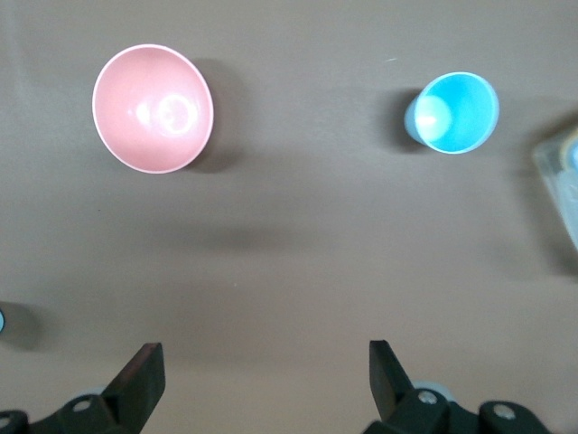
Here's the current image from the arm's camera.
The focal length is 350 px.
the pink bowl at pixel 151,97 approach depth from the gripper tips: 10.4 inches
the pink bowl at pixel 151,97 left/right from fingers: Left by 5.9 inches
jaw alignment to the bright-inside blue cup at pixel 452,117: Right by 7.9 inches and up by 5.8 inches
